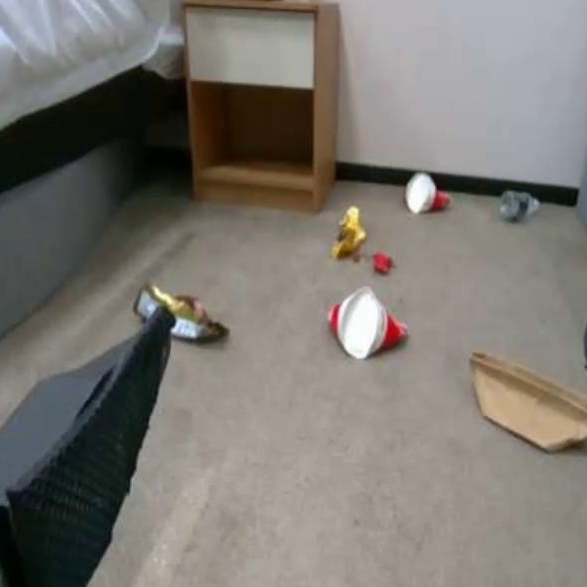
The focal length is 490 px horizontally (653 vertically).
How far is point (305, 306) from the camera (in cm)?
102.5
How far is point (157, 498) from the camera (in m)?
0.632
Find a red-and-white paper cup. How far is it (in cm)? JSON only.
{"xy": [363, 325], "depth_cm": 90.0}
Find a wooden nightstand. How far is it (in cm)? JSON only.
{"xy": [261, 56], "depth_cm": 127.7}
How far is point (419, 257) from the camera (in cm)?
124.1
